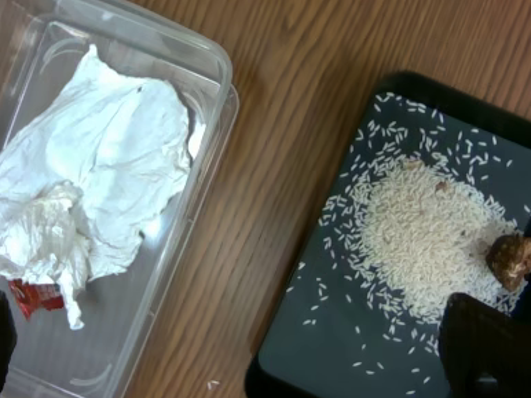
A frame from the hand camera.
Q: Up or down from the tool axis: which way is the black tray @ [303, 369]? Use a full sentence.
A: In the gripper frame, pointing straight at the black tray @ [303, 369] requires the gripper to move down.
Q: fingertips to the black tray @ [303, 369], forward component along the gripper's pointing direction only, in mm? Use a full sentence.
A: To be level with the black tray @ [303, 369], the gripper must still advance 186 mm.
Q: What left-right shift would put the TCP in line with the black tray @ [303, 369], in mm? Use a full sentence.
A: The lateral shift required before the jaws line up with the black tray @ [303, 369] is 63 mm to the right.
